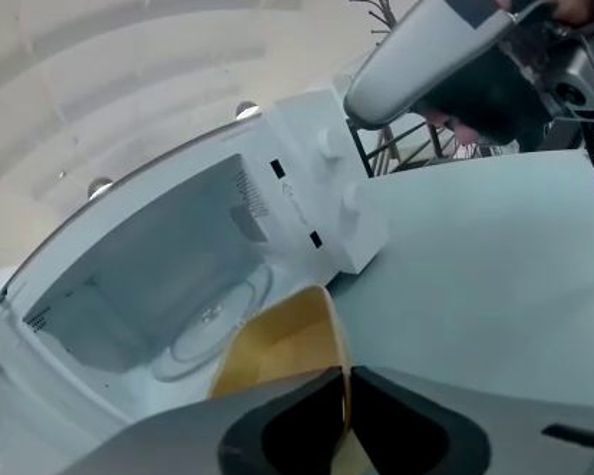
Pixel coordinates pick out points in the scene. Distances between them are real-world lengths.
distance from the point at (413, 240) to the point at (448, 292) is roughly 135 millimetres
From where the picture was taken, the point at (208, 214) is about 464 millimetres away.
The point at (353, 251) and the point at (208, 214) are 326 millimetres apart.
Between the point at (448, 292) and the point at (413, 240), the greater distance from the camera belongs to the point at (413, 240).
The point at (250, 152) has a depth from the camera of 246 millimetres.
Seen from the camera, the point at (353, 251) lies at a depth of 287 millimetres.
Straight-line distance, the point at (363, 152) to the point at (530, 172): 913 millimetres.
